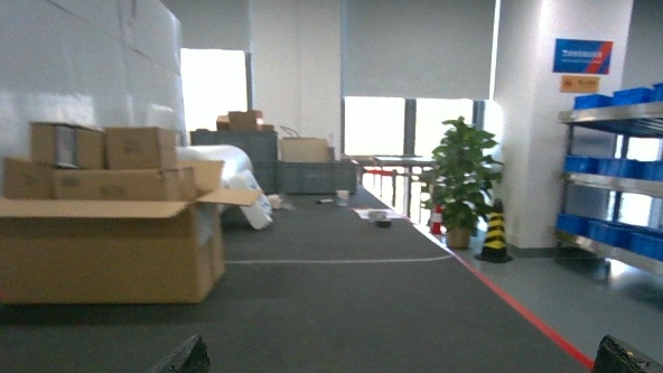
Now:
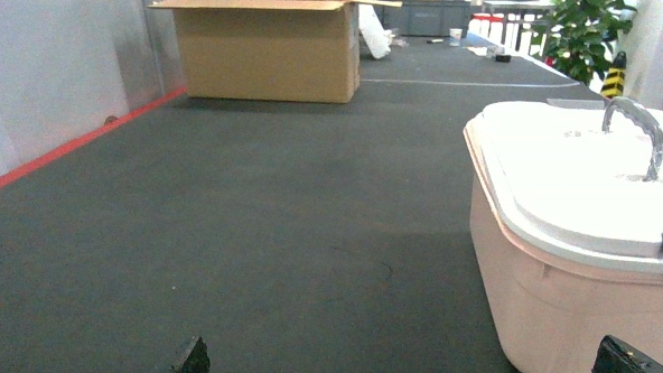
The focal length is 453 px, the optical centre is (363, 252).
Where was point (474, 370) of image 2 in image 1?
out of view
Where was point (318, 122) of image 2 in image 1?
[151, 339]
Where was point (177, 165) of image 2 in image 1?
out of view
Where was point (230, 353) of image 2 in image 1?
out of view
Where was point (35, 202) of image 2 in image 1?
out of view
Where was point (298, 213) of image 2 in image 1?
out of view
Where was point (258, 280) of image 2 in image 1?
out of view
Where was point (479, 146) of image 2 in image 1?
out of view
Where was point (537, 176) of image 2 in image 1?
out of view
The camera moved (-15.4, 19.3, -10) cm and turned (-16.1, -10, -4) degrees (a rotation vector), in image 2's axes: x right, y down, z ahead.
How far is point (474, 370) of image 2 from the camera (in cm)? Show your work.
In image 1: out of view, so can't triangulate
Depth ≈ 38.8 cm
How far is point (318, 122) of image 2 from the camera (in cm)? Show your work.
In image 1: (151, 339)
Lens distortion: small
Without the rotation = (151, 339) rotated by (16.1, 10, 4) degrees = (242, 198)
Disparity in x = 242 - 318 = -76 px
Pixels from centre = 242 - 363 = -121 px
Depth = (focal length * move right - pixels from centre * move ahead) / disparity = (453 * (-15.4) - (-121) * (-10)) / (-76) = (-6976.2 - 1210) / (-76) = -8186.2 / (-76) = 107.7 cm
